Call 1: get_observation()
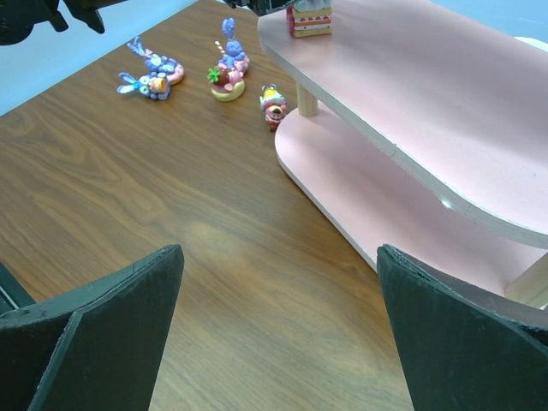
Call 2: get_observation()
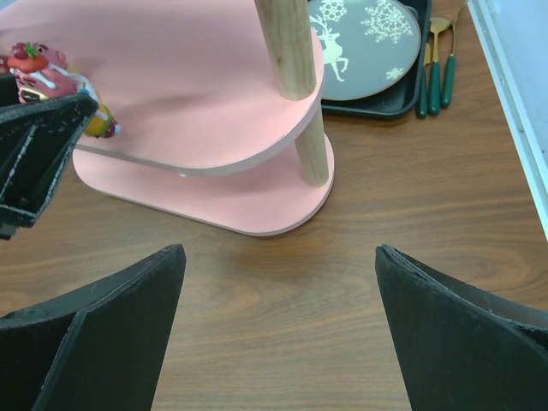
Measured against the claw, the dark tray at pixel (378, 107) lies right.
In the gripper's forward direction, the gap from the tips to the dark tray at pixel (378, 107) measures 32.4 cm.
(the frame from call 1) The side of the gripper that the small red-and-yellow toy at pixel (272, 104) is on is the left.
